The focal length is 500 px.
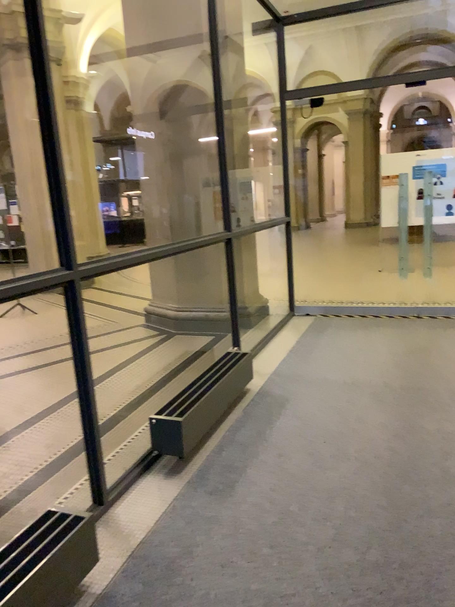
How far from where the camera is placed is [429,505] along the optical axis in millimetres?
2197

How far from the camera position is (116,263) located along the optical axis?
2430mm

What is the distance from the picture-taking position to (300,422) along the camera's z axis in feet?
10.2

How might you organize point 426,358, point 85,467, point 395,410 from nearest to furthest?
1. point 85,467
2. point 395,410
3. point 426,358

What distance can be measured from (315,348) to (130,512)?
2.52m

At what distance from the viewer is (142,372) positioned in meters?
4.23

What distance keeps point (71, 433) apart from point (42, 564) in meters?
1.57

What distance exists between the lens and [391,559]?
1905 millimetres

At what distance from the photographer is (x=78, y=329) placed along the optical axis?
2191 millimetres

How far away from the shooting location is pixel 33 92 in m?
2.00

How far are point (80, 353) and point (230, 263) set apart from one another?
1989 millimetres

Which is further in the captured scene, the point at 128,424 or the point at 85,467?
the point at 128,424

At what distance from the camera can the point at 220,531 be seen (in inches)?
83.8

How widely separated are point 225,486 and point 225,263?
1932 millimetres

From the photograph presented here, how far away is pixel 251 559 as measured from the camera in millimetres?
1954

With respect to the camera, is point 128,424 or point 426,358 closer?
point 128,424

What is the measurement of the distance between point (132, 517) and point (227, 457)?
0.64 metres

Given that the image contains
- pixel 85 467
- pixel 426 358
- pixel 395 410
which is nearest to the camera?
pixel 85 467

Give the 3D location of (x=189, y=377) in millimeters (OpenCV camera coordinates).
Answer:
(-233, 505, 3170)

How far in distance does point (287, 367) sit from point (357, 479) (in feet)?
5.36

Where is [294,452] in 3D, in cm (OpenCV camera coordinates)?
(37, 85, 274)

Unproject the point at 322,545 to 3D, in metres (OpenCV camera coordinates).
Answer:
(0.38, 0.99, 2.01)

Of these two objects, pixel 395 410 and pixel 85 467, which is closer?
pixel 85 467
